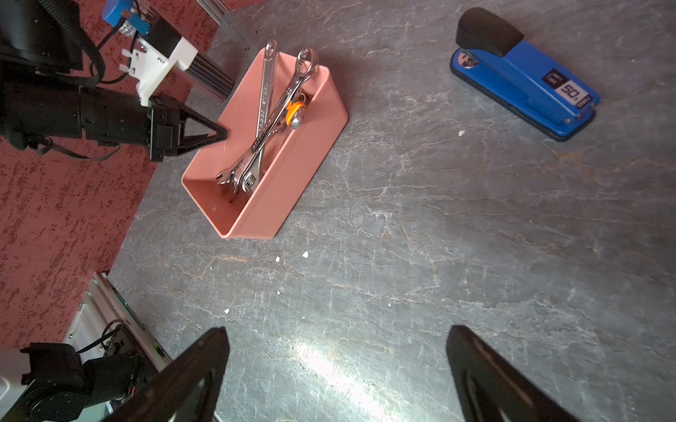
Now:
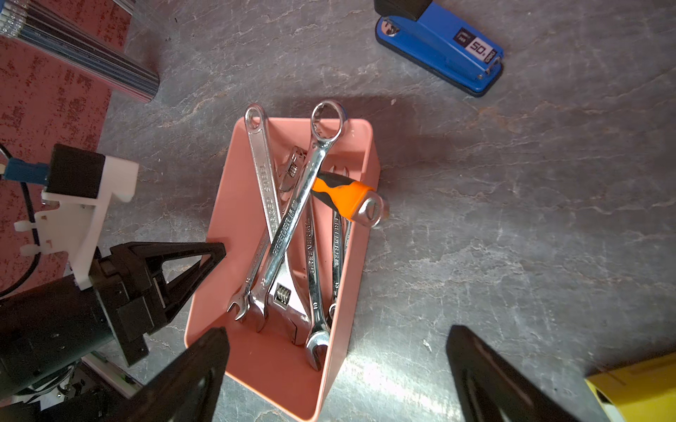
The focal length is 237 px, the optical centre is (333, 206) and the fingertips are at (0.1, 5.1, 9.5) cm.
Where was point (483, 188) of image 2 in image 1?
[556, 240]
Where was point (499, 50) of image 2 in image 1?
[595, 97]
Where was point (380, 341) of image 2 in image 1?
[415, 380]
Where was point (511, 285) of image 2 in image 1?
[580, 354]
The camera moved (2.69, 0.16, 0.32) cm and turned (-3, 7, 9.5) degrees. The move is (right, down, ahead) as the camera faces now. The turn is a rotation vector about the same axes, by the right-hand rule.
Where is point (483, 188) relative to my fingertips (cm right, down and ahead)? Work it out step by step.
Match in image 1: (556, 240)
Lens distortion: small
Corrected for the turn = (556, 240) rotated by (3, -7, -9.5) degrees = (508, 194)
Parallax in x = 508 − 483 = 25 px
Pixels from centre = 508 − 333 = 175 px
Depth = (focal length × move right − pixels from centre × move ahead) / parallax = (237 × 2.69 − 175 × 0.32) / 25 = (637.53 − 56) / 25 = 581.53 / 25 = 23.3 cm
Right of the camera = (x − centre x) × depth / focal length = (483 − 333) × 23.3 / 237 = 14.7 cm
Down from the camera = (y − centre y) × depth / focal length = (188 − 206) × 23.3 / 237 = -1.8 cm
Offset = (right, down, depth) − fingertips = (14.7, -1.8, 23.3) − (0.1, 5.1, 9.5) = (14.6, -6.9, 13.8) cm
Would the fingertips close on that exact spot? no
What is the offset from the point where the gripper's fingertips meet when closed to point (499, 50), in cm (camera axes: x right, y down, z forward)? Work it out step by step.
Match in image 1: (595, 97)
Lens distortion: small
Corrected for the turn = (595, 97) rotated by (3, -7, -9.5) degrees = (525, 58)
Parallax in x = 525 − 499 = 26 px
Pixels from centre = 525 − 333 = 192 px
Depth = (focal length × move right − pixels from centre × move ahead) / parallax = (237 × 2.69 − 192 × 0.32) / 26 = (637.53 − 61.44) / 26 = 576.09 / 26 = 22.2 cm
Right of the camera ≈ 15.6 cm
Down from the camera ≈ -13.7 cm
Offset = (right, down, depth) − fingertips = (15.6, -13.7, 22.2) − (0.1, 5.1, 9.5) = (15.5, -18.8, 12.7) cm
Would the fingertips close on that exact spot? no
